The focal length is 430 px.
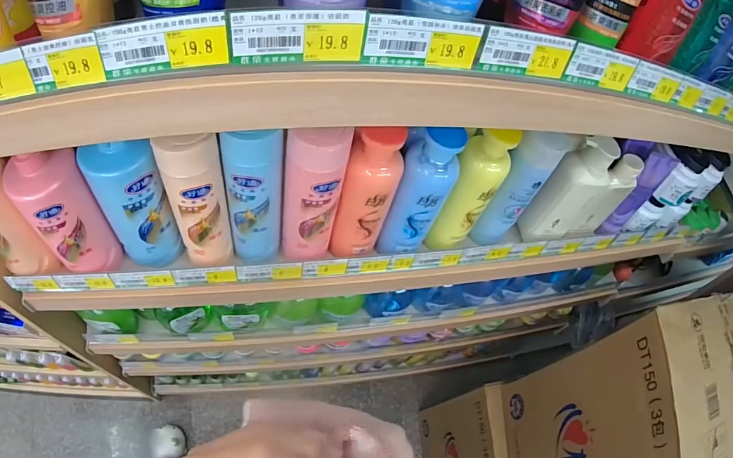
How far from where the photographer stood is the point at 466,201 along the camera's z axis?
498 millimetres

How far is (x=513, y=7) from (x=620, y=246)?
0.547m

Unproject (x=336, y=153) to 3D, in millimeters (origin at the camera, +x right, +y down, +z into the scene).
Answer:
(-25, -66, 375)

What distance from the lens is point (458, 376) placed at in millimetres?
1478

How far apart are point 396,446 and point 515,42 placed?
26.2cm

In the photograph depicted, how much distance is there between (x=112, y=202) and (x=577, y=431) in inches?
32.44

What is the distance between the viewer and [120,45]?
0.205 metres

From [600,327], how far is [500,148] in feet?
3.236

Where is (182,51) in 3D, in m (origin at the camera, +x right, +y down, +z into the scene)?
(-0.105, -0.106, 0.222)

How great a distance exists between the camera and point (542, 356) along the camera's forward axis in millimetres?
1493

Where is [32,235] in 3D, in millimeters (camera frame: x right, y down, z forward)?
(-383, 7, 389)

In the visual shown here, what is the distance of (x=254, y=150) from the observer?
1.195 ft

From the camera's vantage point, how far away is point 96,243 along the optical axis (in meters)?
0.424

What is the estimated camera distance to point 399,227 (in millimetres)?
510

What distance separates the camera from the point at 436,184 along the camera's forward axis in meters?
0.450

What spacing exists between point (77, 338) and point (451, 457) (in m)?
1.025

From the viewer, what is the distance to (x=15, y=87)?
0.198 m

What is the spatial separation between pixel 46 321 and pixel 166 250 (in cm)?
27.8
